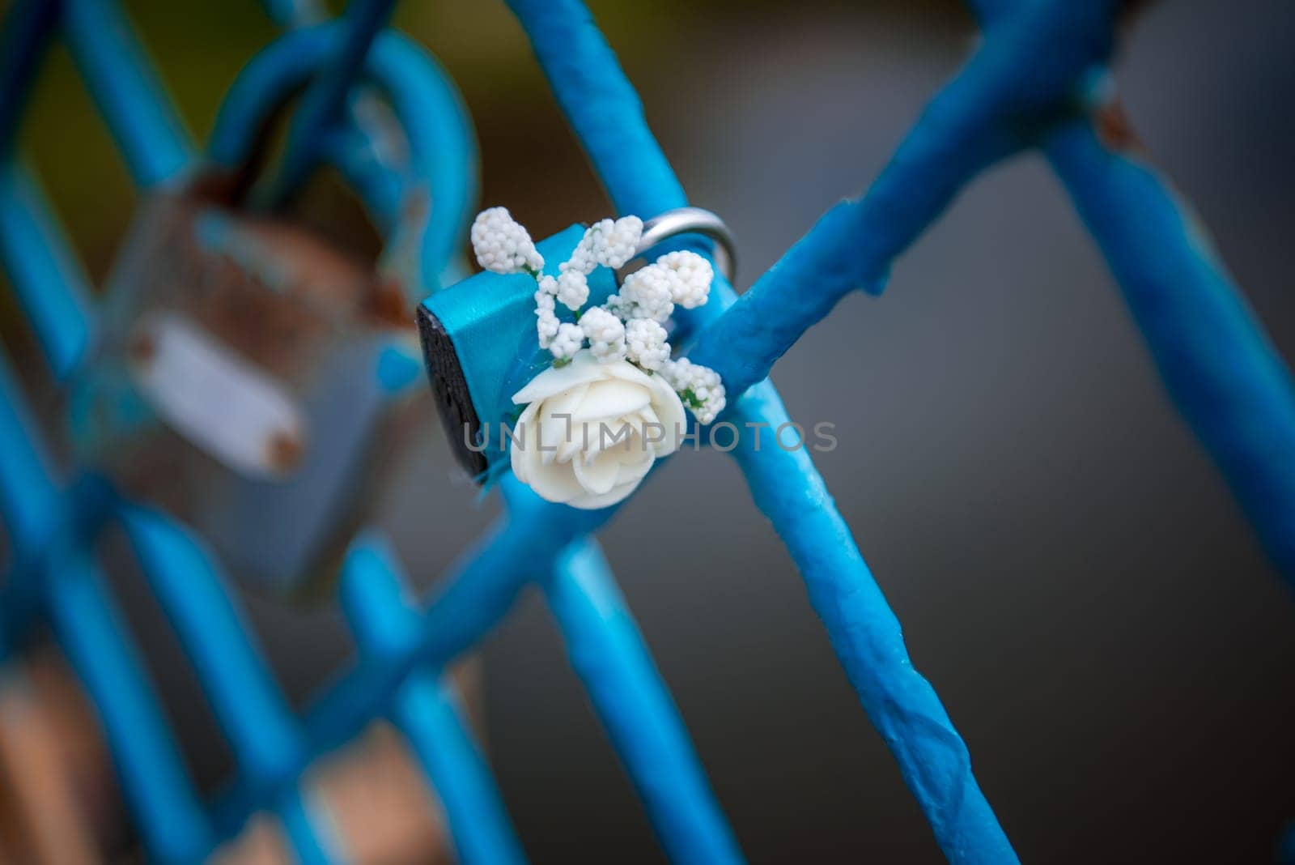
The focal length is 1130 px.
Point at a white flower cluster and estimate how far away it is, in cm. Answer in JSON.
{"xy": [619, 311], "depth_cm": 14.9}
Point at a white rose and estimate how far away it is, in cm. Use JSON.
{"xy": [592, 430], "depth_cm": 14.2}
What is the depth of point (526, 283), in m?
0.15
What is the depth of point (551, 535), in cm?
21.4
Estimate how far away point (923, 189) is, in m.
0.14
